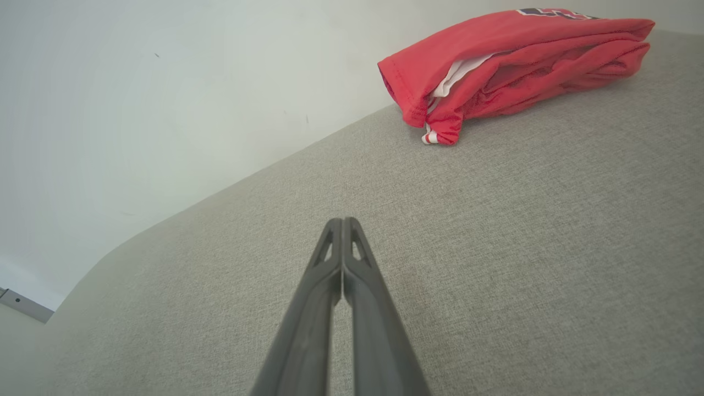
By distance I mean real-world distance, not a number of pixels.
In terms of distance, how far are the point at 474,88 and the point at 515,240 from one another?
0.141 metres

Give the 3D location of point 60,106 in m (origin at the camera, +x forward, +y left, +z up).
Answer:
(0.548, 0.638, 0.243)

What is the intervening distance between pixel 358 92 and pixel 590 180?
0.483 meters

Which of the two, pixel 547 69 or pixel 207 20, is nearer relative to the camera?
pixel 547 69

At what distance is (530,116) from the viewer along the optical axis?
234 mm

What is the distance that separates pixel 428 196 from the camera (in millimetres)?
220

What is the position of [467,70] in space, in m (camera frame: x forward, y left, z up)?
(0.229, -0.098, 0.127)

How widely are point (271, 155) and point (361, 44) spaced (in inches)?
12.04

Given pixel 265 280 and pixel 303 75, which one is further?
pixel 303 75

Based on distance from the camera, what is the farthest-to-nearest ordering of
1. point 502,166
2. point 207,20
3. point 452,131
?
point 207,20, point 452,131, point 502,166

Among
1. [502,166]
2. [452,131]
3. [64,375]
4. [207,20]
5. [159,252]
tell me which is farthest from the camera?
[207,20]

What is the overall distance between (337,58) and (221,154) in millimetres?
341

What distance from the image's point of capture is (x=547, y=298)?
0.138 metres

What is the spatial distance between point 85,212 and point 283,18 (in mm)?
729

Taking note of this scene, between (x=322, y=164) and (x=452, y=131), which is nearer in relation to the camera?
(x=452, y=131)

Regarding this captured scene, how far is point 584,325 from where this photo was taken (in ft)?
0.408

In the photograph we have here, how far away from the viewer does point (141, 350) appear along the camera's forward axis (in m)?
0.250

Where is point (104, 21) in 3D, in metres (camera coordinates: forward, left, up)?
(0.467, 0.461, 0.365)

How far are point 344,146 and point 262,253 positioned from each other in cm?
18.2

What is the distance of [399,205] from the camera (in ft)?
0.739

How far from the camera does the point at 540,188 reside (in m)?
0.182

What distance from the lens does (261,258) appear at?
0.846ft

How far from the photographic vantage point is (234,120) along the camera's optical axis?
587mm
